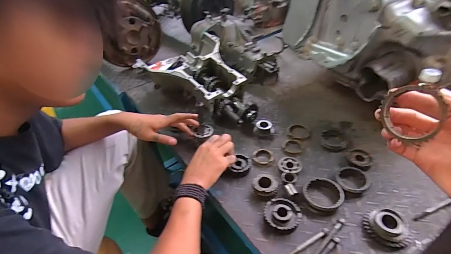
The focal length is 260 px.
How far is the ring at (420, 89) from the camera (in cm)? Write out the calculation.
Endpoints: (379, 114), (447, 114)
Real span: about 7.5 cm
Apparent span = 447 - 379 = 68 px
Distance = focal length * real span / apparent span = 260 * 7.5 / 68 = 28.7 cm
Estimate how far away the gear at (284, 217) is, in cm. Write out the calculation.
Endpoints: (263, 215), (302, 215)
Real span: about 7.8 cm
Apparent span = 302 - 263 = 39 px
Distance = focal length * real span / apparent span = 260 * 7.8 / 39 = 52.0 cm
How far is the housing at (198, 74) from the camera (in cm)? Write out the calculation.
Endpoints: (137, 59), (239, 110)
Real span: about 36.8 cm
Apparent span = sqrt((239 - 137)^2 + (110 - 59)^2) = 114 px
Distance = focal length * real span / apparent span = 260 * 36.8 / 114 = 83.9 cm
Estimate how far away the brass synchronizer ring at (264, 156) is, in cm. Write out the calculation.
Endpoints: (252, 157), (274, 157)
Real span: about 5.5 cm
Apparent span = 274 - 252 = 22 px
Distance = focal length * real span / apparent span = 260 * 5.5 / 22 = 65.0 cm
